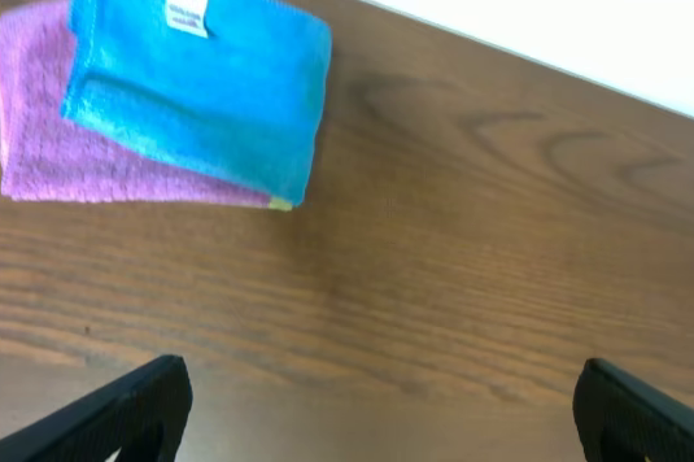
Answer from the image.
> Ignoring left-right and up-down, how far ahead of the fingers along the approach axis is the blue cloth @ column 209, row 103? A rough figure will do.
Roughly 7 inches.
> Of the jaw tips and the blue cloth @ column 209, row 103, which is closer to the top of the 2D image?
The blue cloth @ column 209, row 103.
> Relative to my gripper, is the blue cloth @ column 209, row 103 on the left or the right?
Left.
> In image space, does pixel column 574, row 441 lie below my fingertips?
Yes.
